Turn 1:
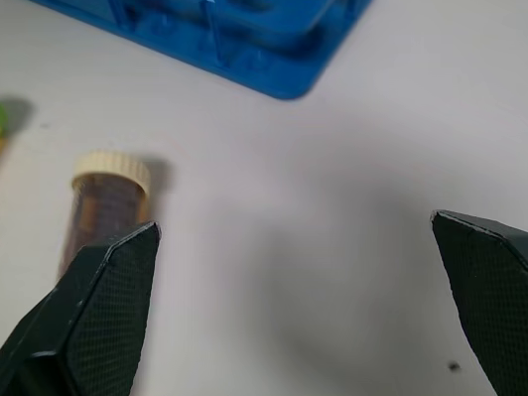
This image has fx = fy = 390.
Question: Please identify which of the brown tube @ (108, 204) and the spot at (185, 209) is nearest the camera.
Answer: the brown tube @ (108, 204)

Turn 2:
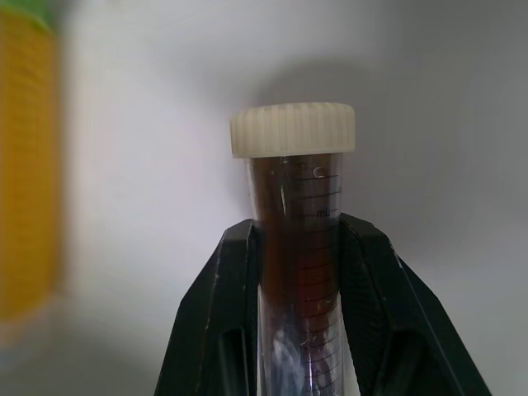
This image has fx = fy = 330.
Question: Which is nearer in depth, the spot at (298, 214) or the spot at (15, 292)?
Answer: the spot at (298, 214)

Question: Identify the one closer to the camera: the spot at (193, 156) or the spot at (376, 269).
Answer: the spot at (376, 269)

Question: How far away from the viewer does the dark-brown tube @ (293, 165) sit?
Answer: approx. 7.9 cm

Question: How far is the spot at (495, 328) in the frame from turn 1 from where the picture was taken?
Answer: approx. 7.6 cm

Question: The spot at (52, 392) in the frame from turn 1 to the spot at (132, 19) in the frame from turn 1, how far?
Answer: approx. 24.5 cm

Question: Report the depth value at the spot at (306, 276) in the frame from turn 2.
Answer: approx. 8.4 cm

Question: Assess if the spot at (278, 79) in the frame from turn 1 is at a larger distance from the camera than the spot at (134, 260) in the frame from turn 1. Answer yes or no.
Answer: yes

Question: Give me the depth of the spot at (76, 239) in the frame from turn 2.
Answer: approx. 12.6 cm

